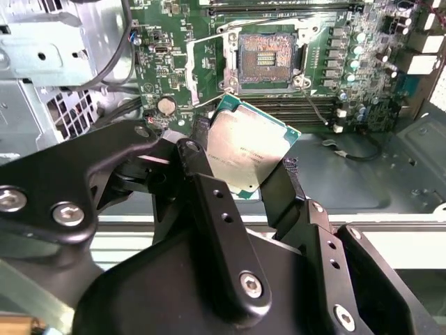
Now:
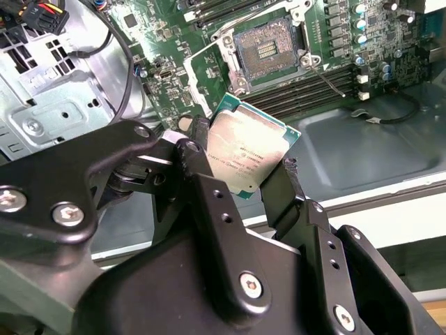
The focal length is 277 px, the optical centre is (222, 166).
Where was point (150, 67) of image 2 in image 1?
[147, 37]
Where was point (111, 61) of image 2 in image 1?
[106, 16]
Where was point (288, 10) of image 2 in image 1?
[296, 29]
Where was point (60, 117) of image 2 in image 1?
[35, 57]
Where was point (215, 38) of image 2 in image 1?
[221, 30]
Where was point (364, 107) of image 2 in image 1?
[334, 139]
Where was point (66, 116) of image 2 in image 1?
[43, 58]
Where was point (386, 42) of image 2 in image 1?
[369, 87]
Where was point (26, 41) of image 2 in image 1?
out of view
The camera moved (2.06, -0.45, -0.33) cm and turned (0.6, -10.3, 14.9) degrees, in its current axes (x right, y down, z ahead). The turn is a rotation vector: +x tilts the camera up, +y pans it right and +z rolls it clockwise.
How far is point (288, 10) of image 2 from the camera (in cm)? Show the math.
Same point in image 1: (296, 29)
Lens distortion: small
Without the rotation = (296, 29) rotated by (-0.6, 10.3, -14.9) degrees = (311, 4)
Parallax in x = 311 − 288 = 23 px
Pixels from centre = 311 − 222 = 89 px
Depth = (focal length × move right − pixels from centre × move ahead) / parallax = (277 × 2.06 − 89 × (-0.33)) / 23 = (570.62 − (-29.37)) / 23 = 599.99 / 23 = 26.1 cm
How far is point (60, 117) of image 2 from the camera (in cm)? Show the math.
Same point in image 1: (35, 57)
Lens distortion: small
Without the rotation = (35, 57) rotated by (-0.6, 10.3, -14.9) degrees = (82, 111)
Parallax in x = 82 − 60 = 22 px
Pixels from centre = 82 − 222 = -140 px
Depth = (focal length × move right − pixels from centre × move ahead) / parallax = (277 × 2.06 − (-140) × (-0.33)) / 22 = (570.62 − 46.2) / 22 = 524.42 / 22 = 23.8 cm
